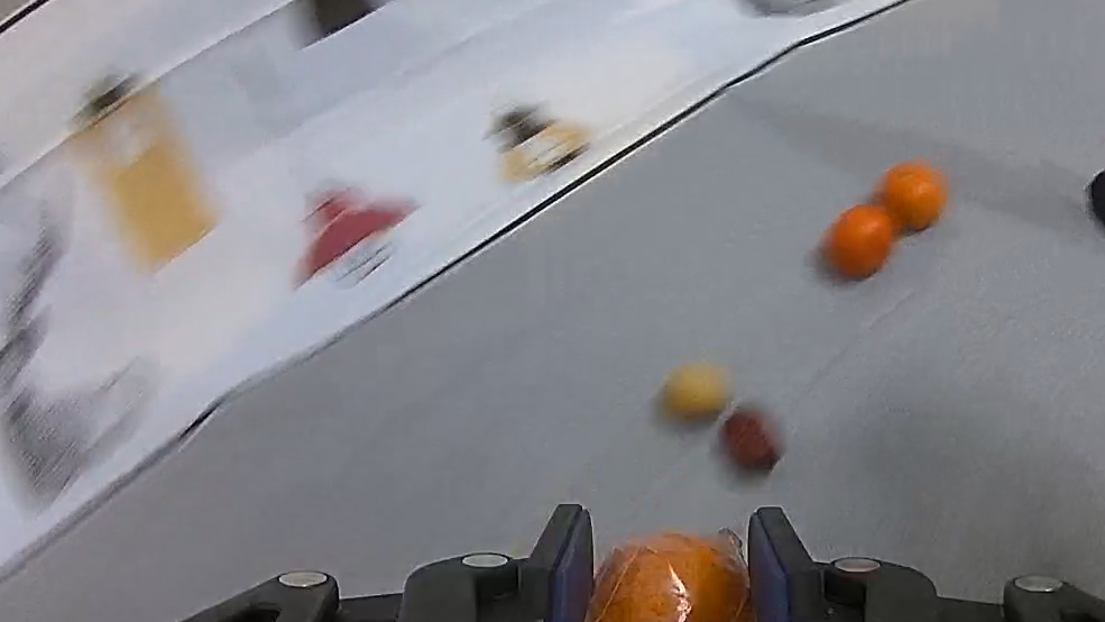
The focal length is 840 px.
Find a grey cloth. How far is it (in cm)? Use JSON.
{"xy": [1093, 474], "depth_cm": 32.1}
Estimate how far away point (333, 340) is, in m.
0.443
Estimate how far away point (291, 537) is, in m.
0.355
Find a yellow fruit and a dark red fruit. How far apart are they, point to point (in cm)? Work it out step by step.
Yellow fruit: pixel (697, 392), depth ~ 36.7 cm
Dark red fruit: pixel (751, 440), depth ~ 35.0 cm
Difference in the image plane ~ 3.0 cm
Depth difference = 36.7 - 35.0 = 1.7 cm
Distance = sqrt(difference in the image plane**2 + depth difference**2) = sqrt(3.0**2 + 1.7**2) = 3.4 cm
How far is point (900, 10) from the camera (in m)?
0.596
